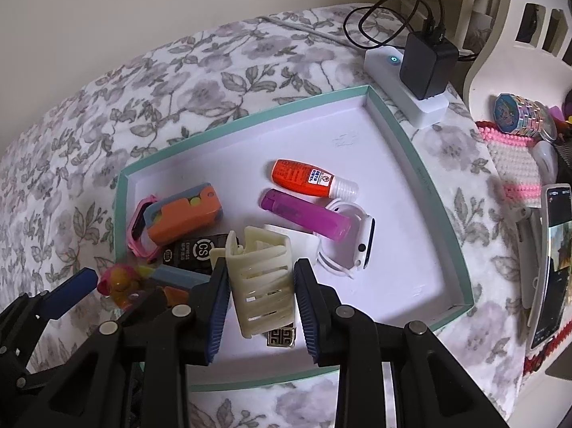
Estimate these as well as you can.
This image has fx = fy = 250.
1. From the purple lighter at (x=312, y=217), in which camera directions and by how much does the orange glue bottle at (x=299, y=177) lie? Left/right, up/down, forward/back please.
0.2 inches to the left, 1.3 inches up, 1.0 inches forward.
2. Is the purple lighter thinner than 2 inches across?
Yes.
